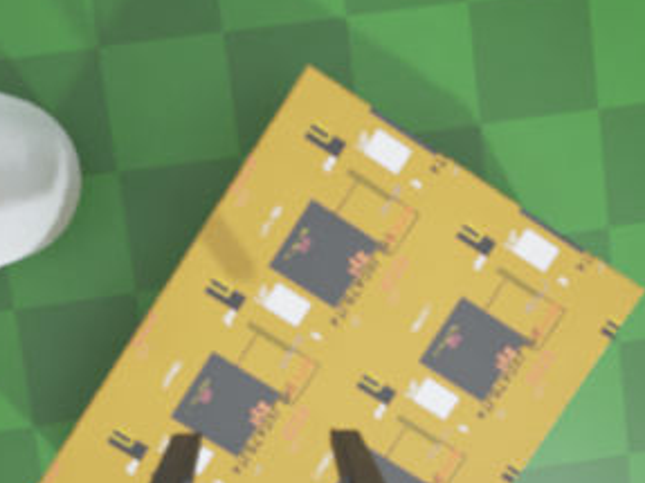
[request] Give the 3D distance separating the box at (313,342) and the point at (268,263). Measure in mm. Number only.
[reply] 29
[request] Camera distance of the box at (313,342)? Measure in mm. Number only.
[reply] 182
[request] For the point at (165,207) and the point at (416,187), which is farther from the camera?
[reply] point at (165,207)
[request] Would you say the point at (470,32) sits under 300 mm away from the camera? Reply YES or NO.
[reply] YES.
